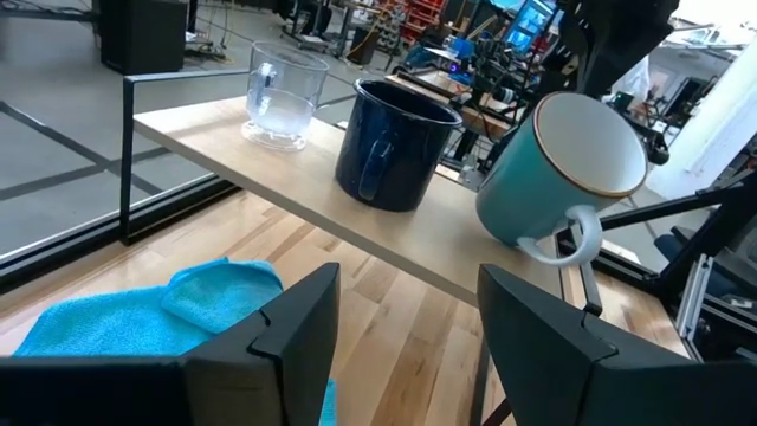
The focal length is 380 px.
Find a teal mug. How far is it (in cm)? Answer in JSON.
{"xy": [569, 169], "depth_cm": 26.1}
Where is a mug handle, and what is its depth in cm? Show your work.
Position in the image: (382, 148)
Endpoints: (363, 198), (385, 139)
Apparent size = √((385 - 363)² + (198 - 139)²) = 63 px
Physical size ≈ 5.3 cm
Distance = focal length · physical size / apparent size = 380 · 5.3 / 63 = 32.0 cm
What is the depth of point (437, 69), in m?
2.377
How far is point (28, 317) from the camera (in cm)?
30.7
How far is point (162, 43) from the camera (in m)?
3.221
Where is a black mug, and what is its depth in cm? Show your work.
Position in the image: (400, 126)
Endpoints: (347, 131), (435, 165)
Apparent size = √((435 - 347)² + (165 - 131)²) = 94 px
Physical size ≈ 8.0 cm
Distance = focal length · physical size / apparent size = 380 · 8.0 / 94 = 32.3 cm
